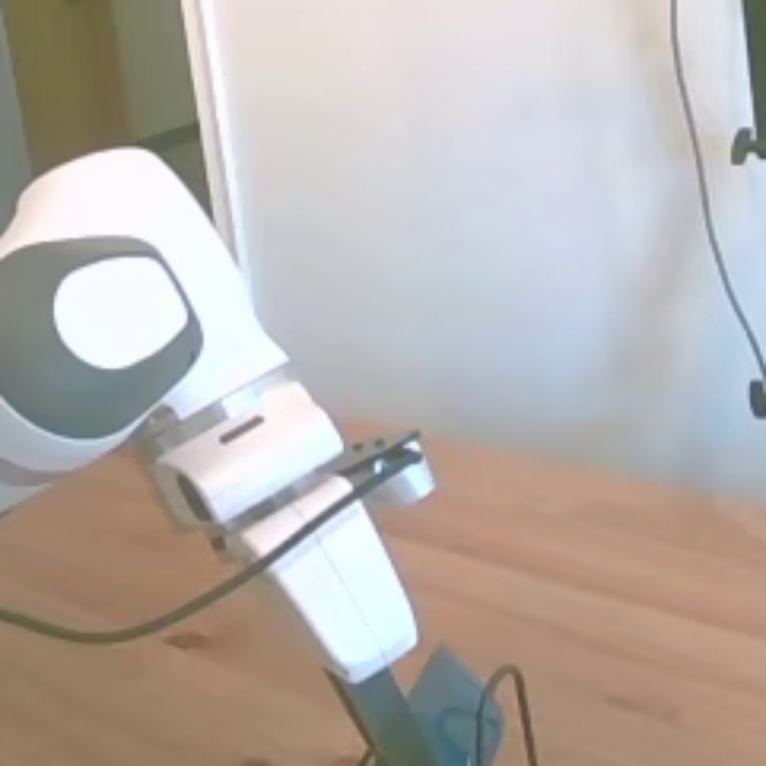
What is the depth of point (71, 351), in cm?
48.3
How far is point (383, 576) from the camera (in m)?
0.497
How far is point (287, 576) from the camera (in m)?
0.493
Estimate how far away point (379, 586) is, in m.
0.496
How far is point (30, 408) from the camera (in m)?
0.477
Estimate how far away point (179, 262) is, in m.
0.565
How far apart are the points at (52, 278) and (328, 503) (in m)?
0.144
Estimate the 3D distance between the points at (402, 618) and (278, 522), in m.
0.061
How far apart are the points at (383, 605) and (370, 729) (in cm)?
10.4
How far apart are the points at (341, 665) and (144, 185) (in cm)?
22.7
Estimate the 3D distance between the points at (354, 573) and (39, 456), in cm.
13.3
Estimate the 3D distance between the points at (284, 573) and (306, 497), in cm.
3.3
